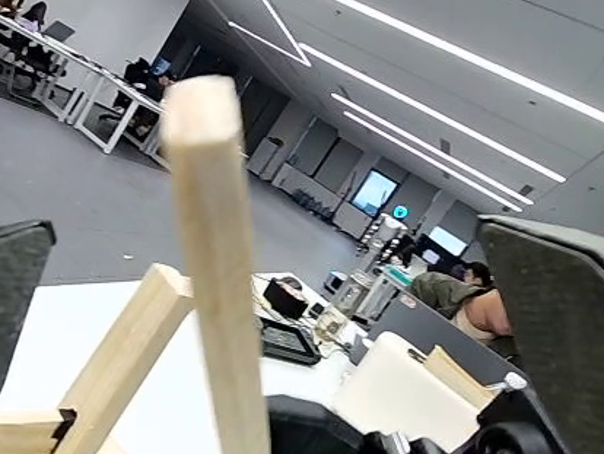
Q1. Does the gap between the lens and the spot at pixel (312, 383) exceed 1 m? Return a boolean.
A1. False

